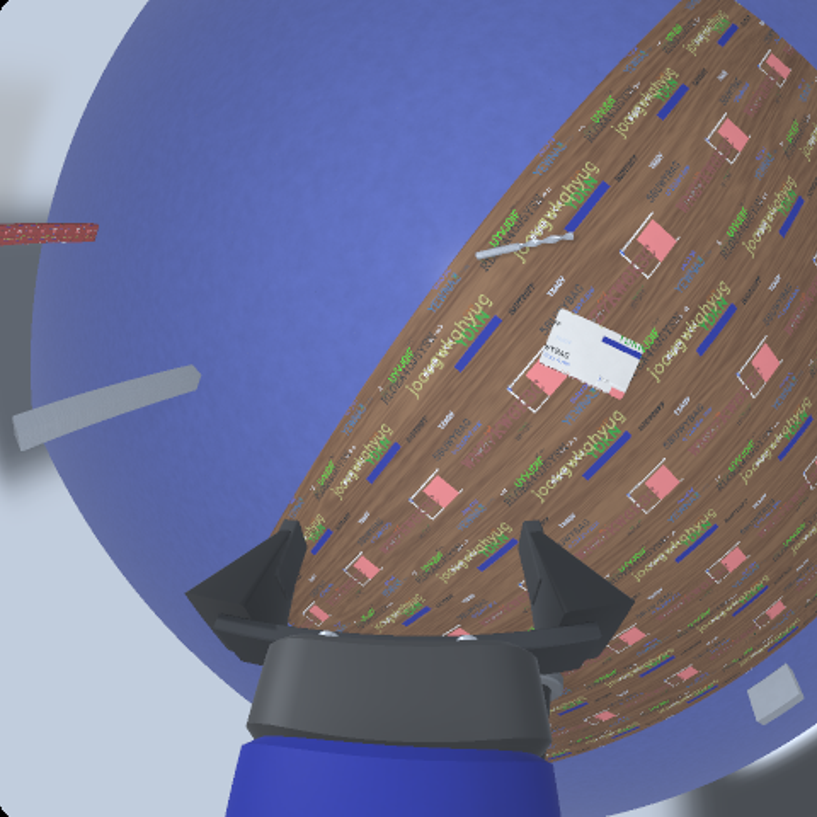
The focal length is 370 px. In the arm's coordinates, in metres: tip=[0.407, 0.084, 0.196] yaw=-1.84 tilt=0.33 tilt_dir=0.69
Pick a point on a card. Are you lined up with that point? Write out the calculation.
Card: pixel (591, 354)
Where the gripper would land: (490, 397)
Error right in the image: about 0.093 m
Error up in the image: about 0.044 m
Image right, in the arm's axes = (cos(yaw), sin(yaw)) = (cos(-1.84), sin(-1.84)) = (-0.266, -0.964)
Image up, in the arm's axes = (-sin(yaw), cos(yaw)) = (0.964, -0.266)
Move = error right * image right + error up * image up = 0.093 * (-0.266, -0.964) + 0.044 * (0.964, -0.266) = (0.018, -0.101) m
New position = tip + move = (0.407, 0.084) + (0.018, -0.101) = (0.425, -0.017) m
Distance to move = sqrt(0.018^2 + (-0.101)^2) = 0.103 m
Lined up (within 0.02 m)? 0.103 >= 0.02, so no
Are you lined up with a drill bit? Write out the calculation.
Drill bit: pixel (519, 245)
Where the gripper would land: (490, 397)
Error right in the image: about 0.027 m
Error up in the image: about 0.139 m
Image right, in the arm's axes = (cos(yaw), sin(yaw)) = (cos(-1.84), sin(-1.84)) = (-0.266, -0.964)
Image up, in the arm's axes = (-sin(yaw), cos(yaw)) = (0.964, -0.266)
Move = error right * image right + error up * image up = 0.027 * (-0.266, -0.964) + 0.139 * (0.964, -0.266) = (0.127, -0.063) m
New position = tip + move = (0.407, 0.084) + (0.127, -0.063) = (0.534, 0.021) m
Distance to move = sqrt(0.127^2 + (-0.063)^2) = 0.142 m
Lined up (within 0.02 m)? 0.142 >= 0.02, so no
